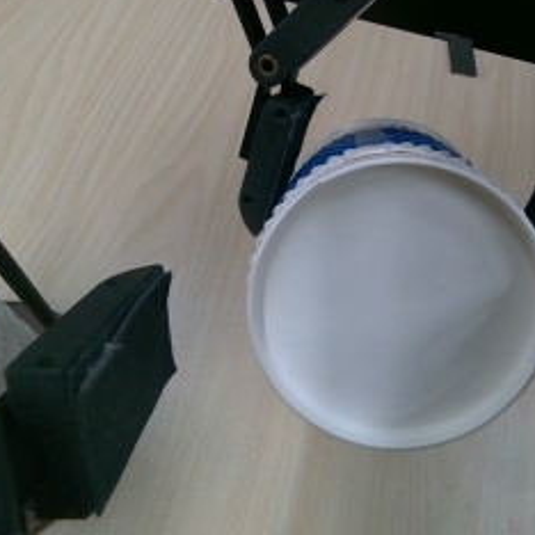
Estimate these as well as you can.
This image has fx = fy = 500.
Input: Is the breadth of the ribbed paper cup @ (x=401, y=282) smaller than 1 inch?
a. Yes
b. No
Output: b
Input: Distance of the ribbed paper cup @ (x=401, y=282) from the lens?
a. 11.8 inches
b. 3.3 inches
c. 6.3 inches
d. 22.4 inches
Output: b
